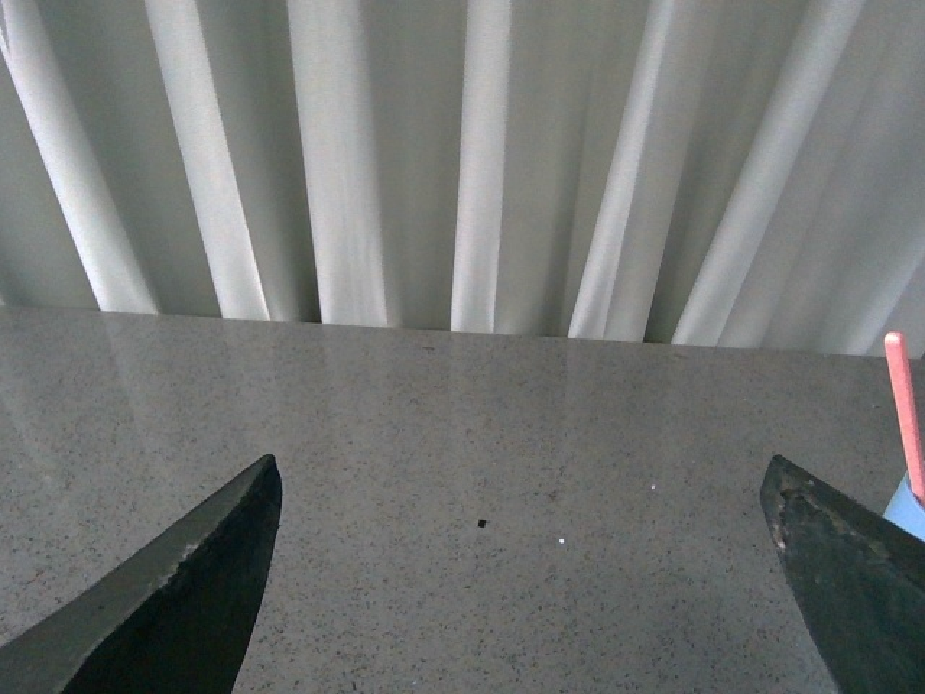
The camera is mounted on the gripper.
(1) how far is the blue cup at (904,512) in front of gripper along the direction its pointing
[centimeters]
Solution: 15.3cm
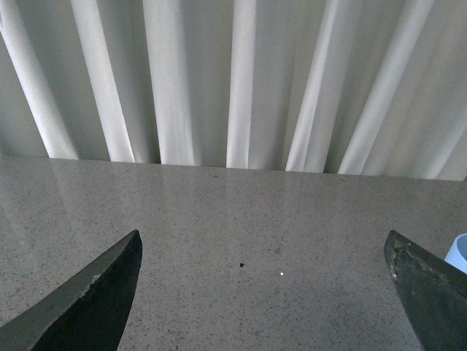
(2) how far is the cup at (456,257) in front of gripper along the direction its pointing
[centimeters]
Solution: 15.4cm
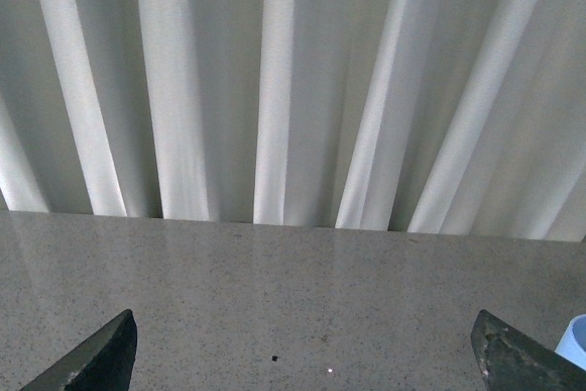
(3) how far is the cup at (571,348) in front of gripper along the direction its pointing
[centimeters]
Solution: 15.4cm
